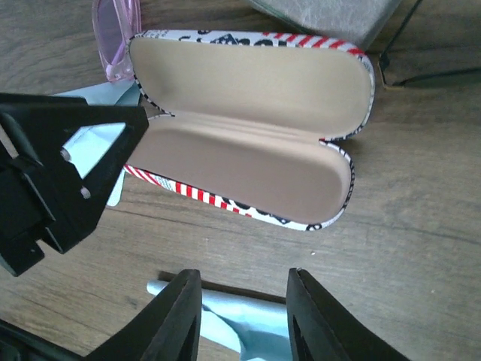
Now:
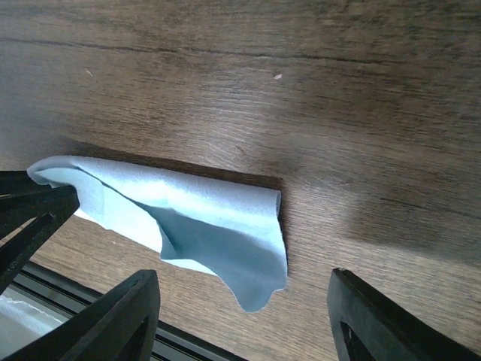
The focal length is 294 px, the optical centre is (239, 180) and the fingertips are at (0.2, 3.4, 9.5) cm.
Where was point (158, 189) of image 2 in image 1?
[239, 308]
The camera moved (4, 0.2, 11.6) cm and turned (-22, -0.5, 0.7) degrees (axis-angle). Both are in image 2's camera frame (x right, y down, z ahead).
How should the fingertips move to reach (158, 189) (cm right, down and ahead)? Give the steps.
Same point in image 1: (239, 308)
Lens distortion: small
With the camera's turn undone = (239, 308) rotated by (22, 0.5, -0.7) degrees = (242, 188)
Disparity in x = 242 - 158 = 84 px
Pixels from centre = 242 - 239 = 3 px
Depth = (focal length * move right - pixels from centre * move ahead) / disparity = (294 * 4 - 3 * 11.6) / 84 = (1176 - 34.8) / 84 = 1141.2 / 84 = 13.6 cm
Right of the camera = (x - centre x) * depth / focal length = (158 - 239) * 13.6 / 294 = -3.7 cm
Down from the camera = (y - centre y) * depth / focal length = (189 - 180) * 13.6 / 294 = 0.4 cm
Offset = (right, down, depth) - fingertips = (-3.7, 0.4, 13.6) - (0.2, 3.4, 9.5) = (-3.9, -3.0, 4.1) cm
Between the fingers? no
